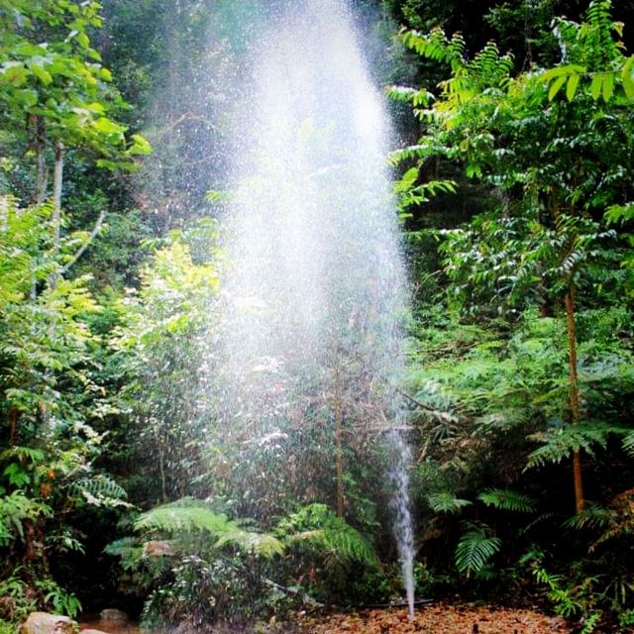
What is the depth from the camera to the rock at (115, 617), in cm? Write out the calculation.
Opposite edges: (99, 614), (128, 620)
True size across the view ≈ 23.5 cm
Size in pixels = √((128 - 99)² + (620 - 614)²) = 30 px
Focal length ≈ 510 px
Distance = focal length · true size / size in pixels = 510 · 23.5 / 30 = 399.5 cm
